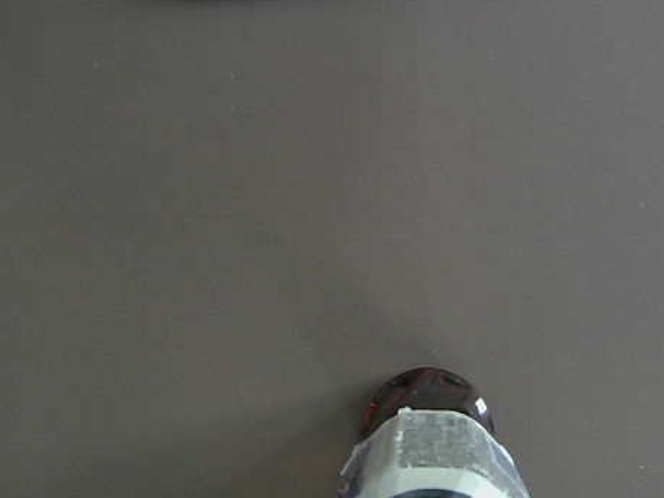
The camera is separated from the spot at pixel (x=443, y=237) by 35.0 cm.
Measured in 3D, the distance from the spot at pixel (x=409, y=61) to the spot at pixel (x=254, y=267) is 13.8 cm.
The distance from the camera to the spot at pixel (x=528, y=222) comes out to 34.5 cm.
